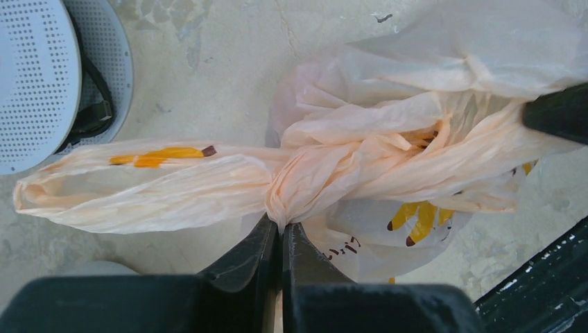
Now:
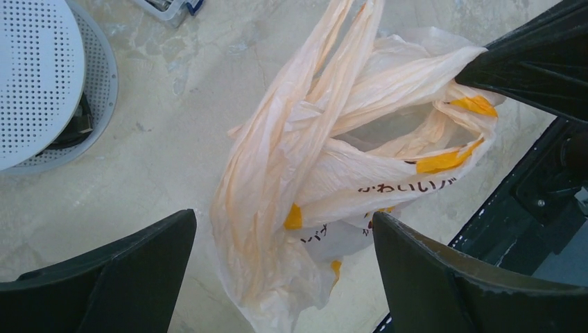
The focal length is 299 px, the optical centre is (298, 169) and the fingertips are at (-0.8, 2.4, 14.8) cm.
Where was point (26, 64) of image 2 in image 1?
[26, 57]
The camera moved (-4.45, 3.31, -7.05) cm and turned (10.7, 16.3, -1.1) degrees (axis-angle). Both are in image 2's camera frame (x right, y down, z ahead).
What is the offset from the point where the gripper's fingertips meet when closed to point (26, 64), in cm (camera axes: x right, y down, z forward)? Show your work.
Same point in image 1: (26, 57)
Lens distortion: small
With the camera's turn undone = (26, 57) rotated by (-10.7, -16.3, 1.1) degrees = (-157, 79)
Parallax in x = -157 - 26 = -183 px
Pixels from centre = -157 - 298 = -455 px
Depth = (focal length * move right - pixels from centre * move ahead) / parallax = (299 * (-4.45) - (-455) * (-7.05)) / (-183) = (-1330.55 - 3207.75) / (-183) = -4538.3 / (-183) = 24.8 cm
Right of the camera ~ -22.9 cm
Down from the camera ~ -8.8 cm
Offset = (right, down, depth) - fingertips = (-22.9, -8.8, 24.8) - (-0.8, 2.4, 14.8) = (-22.1, -11.2, 10.0) cm
Between the fingers? no
